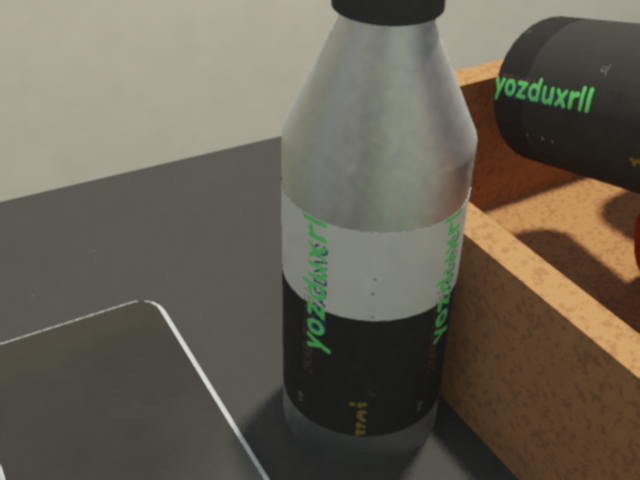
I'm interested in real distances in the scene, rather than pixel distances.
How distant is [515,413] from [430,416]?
0.103 ft

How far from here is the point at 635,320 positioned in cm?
34.6

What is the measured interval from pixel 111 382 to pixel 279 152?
191mm

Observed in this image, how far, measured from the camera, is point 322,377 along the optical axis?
0.267 m

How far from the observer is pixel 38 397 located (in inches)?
11.71

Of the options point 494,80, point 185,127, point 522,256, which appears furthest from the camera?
point 185,127

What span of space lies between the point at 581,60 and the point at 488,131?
8.8 centimetres

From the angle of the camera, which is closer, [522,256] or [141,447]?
[522,256]

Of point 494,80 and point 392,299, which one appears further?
point 494,80

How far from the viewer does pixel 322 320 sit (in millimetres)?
253

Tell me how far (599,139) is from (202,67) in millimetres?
602

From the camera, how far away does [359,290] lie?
24.1 centimetres

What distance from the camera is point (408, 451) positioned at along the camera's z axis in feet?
0.951

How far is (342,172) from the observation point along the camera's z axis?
0.220 m

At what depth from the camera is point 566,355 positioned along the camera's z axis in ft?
0.794

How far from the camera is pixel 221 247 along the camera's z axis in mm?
386

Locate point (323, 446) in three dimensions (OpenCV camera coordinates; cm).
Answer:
(0.1, 7.1, 28.6)

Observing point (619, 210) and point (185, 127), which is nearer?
point (619, 210)

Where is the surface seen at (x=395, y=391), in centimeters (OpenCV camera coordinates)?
(2.4, 4.9, 26.7)

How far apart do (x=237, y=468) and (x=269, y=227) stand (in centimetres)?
14.9

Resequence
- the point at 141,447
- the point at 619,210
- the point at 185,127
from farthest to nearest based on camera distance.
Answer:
1. the point at 185,127
2. the point at 619,210
3. the point at 141,447

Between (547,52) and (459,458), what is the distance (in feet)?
0.503

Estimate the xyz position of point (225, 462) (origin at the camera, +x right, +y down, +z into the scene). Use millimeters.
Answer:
(-31, 74, 276)
